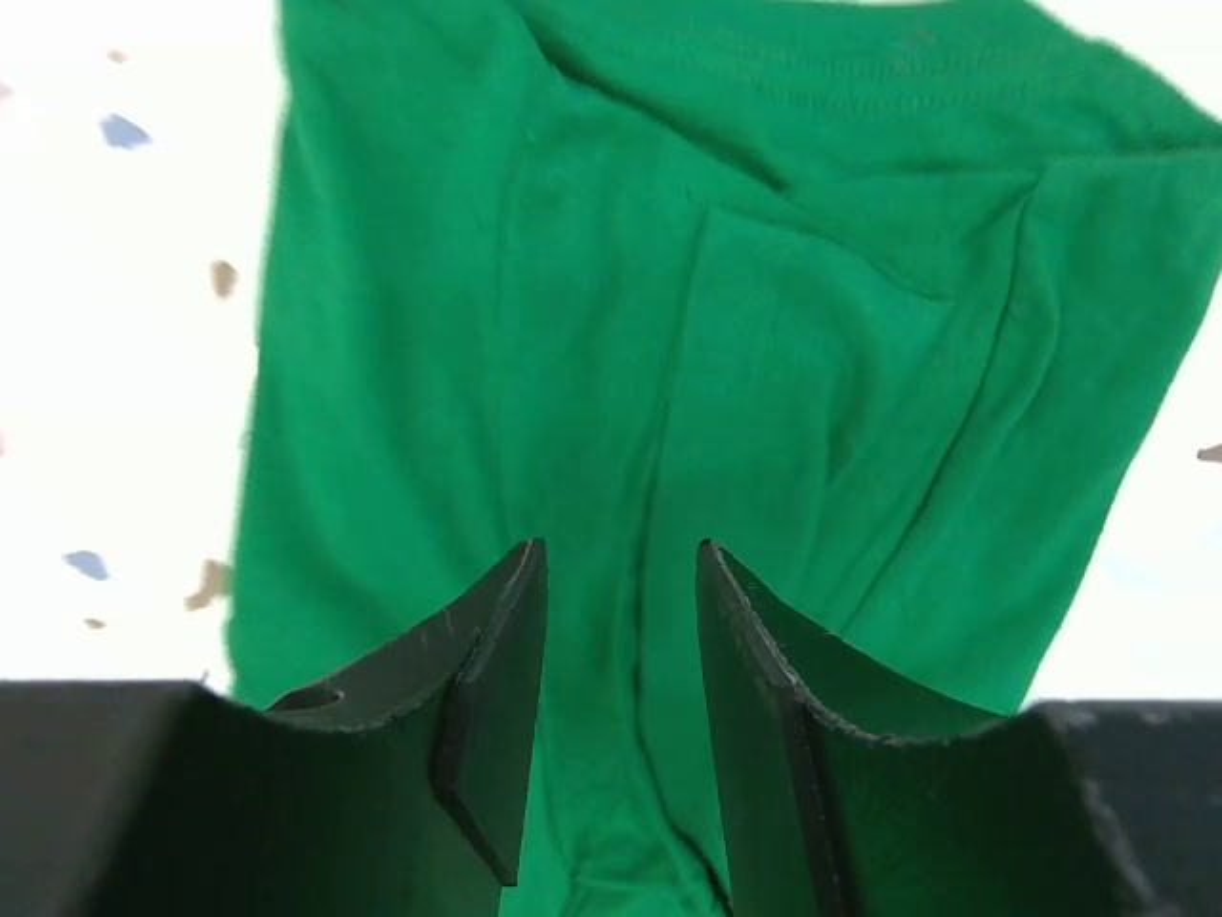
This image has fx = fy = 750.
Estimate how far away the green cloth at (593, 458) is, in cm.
19.6
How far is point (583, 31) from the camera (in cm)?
17.8
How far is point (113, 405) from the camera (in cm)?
20.1
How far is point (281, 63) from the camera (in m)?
0.181
